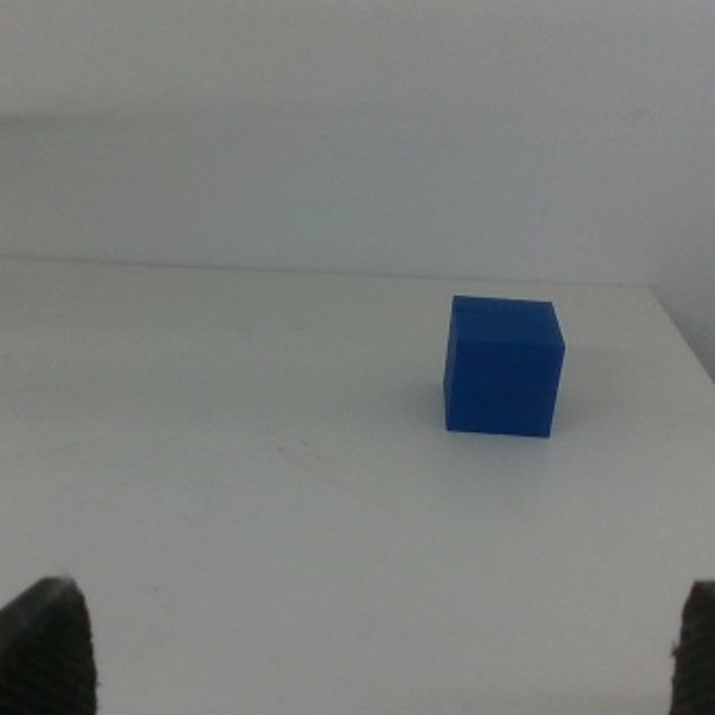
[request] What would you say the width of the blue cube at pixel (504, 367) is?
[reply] around 2.0 inches
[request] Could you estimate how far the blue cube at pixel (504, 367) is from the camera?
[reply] around 17.7 inches
